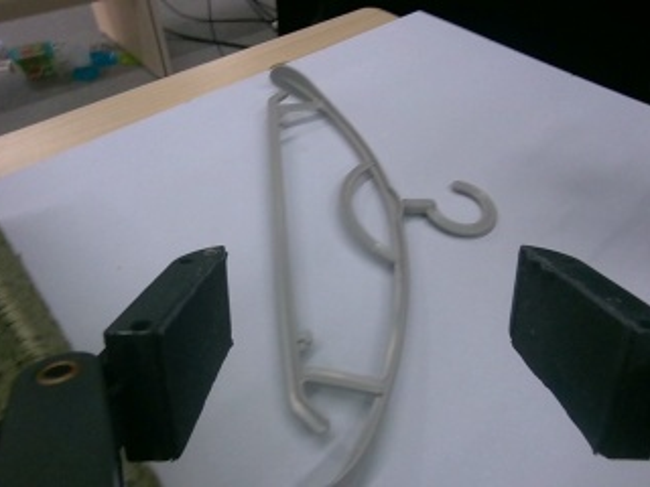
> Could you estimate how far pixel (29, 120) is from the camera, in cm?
about 152.9 centimetres
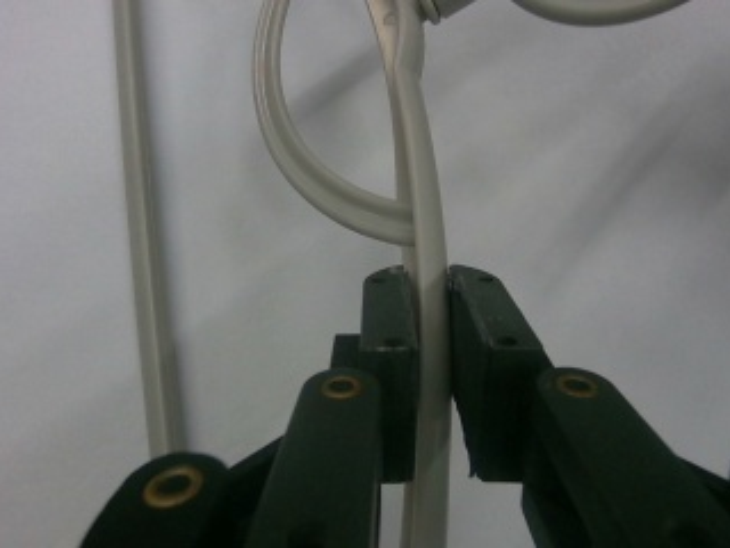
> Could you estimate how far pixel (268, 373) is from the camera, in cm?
about 14.8 centimetres
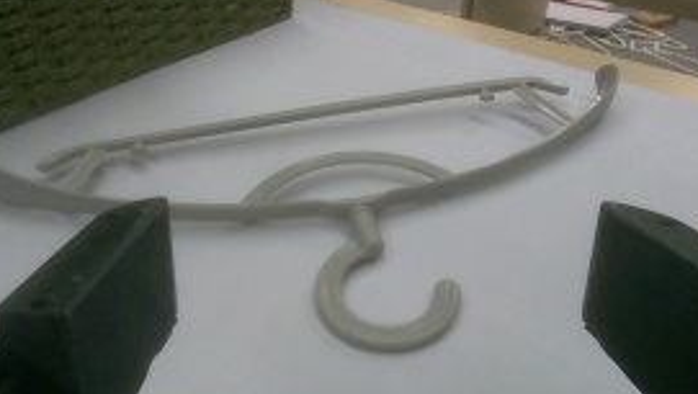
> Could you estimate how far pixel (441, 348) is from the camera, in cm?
about 23.5 centimetres
